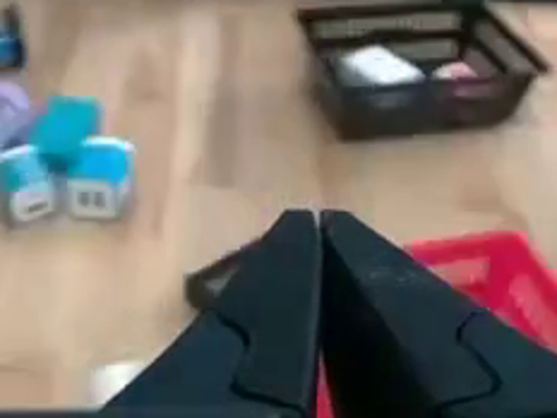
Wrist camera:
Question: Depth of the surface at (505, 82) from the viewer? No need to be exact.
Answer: 54 centimeters

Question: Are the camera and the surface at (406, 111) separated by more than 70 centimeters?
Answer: No

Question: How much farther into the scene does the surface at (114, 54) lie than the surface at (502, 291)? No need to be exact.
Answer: 21 centimeters

